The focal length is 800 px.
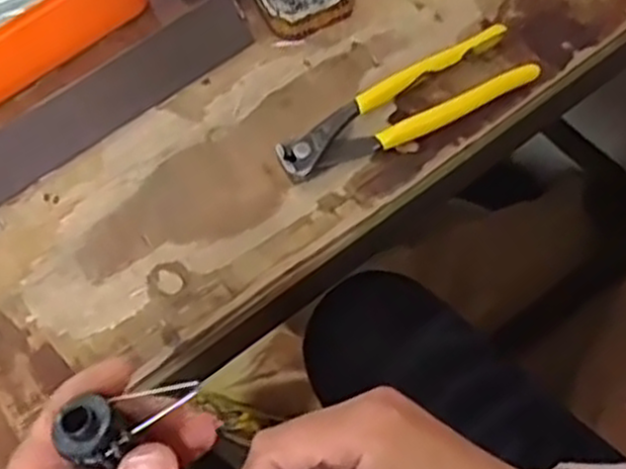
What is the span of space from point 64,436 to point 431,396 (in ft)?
0.979

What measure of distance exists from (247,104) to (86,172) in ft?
0.365

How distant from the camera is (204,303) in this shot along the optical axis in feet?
1.485

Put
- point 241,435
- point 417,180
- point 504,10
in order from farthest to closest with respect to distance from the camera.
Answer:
point 241,435 > point 504,10 > point 417,180

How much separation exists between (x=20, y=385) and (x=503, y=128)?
31.9 centimetres

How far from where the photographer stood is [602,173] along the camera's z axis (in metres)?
1.090

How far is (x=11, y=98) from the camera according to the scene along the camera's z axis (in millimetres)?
547

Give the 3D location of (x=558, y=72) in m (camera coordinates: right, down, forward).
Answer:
(0.152, -0.100, 0.498)

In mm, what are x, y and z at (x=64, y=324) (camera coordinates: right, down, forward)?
(-143, 52, 456)

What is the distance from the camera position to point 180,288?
0.460m

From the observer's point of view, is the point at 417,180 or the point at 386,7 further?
the point at 386,7

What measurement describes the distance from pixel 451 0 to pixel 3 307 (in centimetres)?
34.3

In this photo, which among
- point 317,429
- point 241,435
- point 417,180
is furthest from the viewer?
point 241,435

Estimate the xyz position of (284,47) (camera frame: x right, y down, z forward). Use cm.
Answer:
(-1.9, -12.4, 53.7)

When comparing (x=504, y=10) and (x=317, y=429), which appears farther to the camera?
(x=504, y=10)

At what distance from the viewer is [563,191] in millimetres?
1124

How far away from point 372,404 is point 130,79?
0.306m

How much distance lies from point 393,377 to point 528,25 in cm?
24.1

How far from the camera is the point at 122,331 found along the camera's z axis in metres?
0.450

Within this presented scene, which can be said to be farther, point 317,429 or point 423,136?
point 423,136

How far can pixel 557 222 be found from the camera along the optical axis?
1139 mm

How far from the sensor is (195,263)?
1.531 ft

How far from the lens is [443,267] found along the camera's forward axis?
120.8 centimetres
